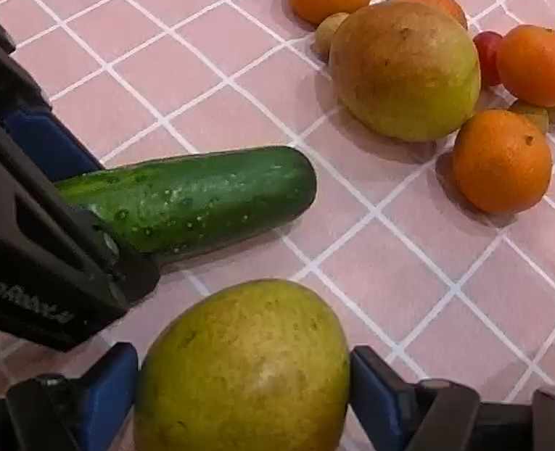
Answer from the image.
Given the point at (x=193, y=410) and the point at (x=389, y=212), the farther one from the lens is the point at (x=389, y=212).
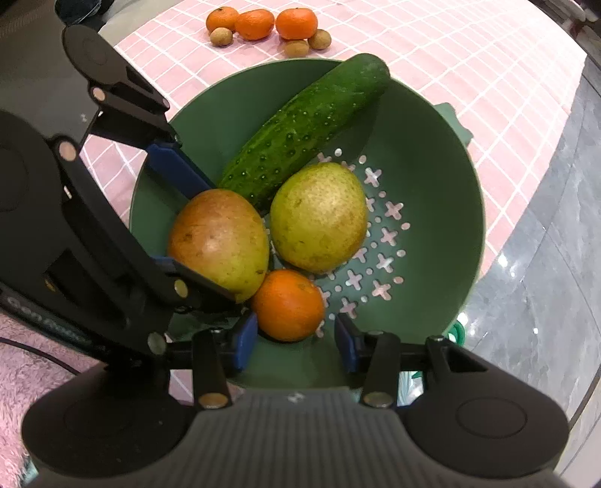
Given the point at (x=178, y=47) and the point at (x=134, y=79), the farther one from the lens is the point at (x=178, y=47).
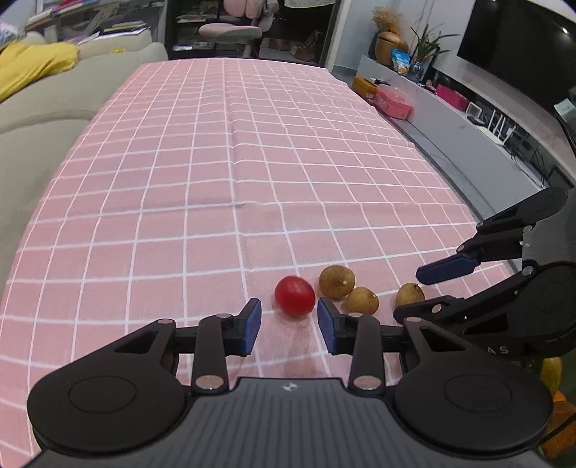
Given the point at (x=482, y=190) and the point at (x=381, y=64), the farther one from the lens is the point at (x=381, y=64).
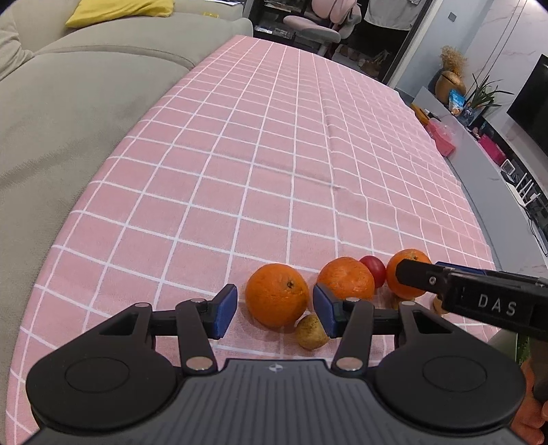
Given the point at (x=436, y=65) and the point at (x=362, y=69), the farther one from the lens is the point at (x=362, y=69).
